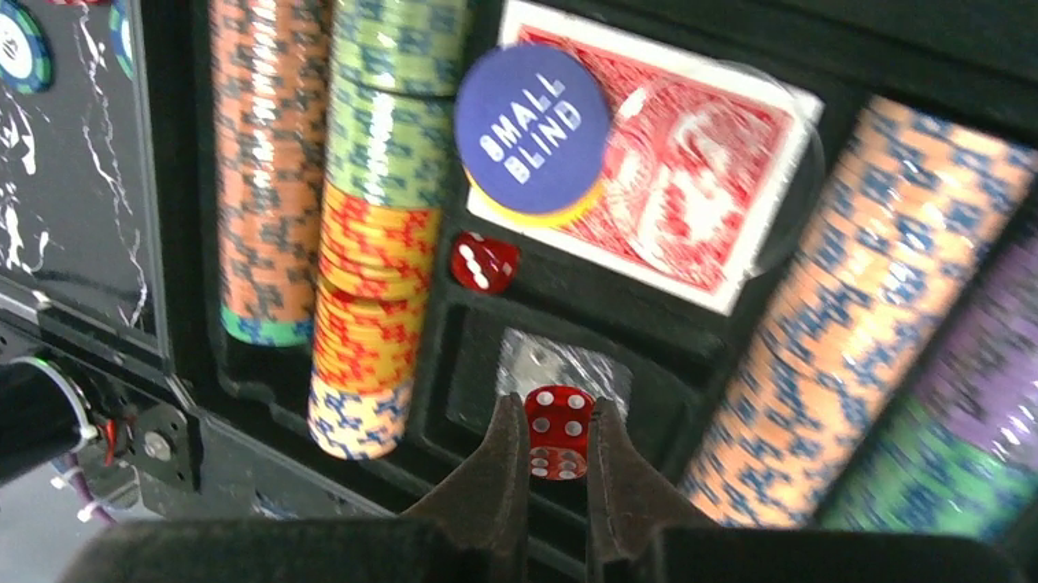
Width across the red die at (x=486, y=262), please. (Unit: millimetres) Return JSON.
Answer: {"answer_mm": 23}
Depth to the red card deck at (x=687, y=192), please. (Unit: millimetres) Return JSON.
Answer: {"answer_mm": 166}
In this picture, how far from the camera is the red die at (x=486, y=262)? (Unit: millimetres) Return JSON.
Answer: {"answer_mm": 203}
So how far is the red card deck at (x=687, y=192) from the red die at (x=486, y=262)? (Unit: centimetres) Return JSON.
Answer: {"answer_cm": 7.4}
